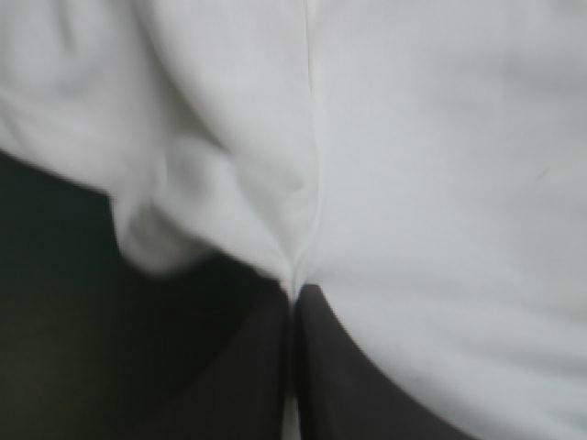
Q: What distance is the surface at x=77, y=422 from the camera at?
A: 17.9 cm
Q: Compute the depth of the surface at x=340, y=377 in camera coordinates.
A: 7.5 cm
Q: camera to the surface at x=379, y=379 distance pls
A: 7.5 cm
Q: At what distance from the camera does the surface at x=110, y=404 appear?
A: 18.1 cm
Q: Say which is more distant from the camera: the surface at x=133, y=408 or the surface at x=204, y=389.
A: The surface at x=133, y=408
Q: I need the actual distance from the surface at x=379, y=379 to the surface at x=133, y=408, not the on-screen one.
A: 14.2 cm
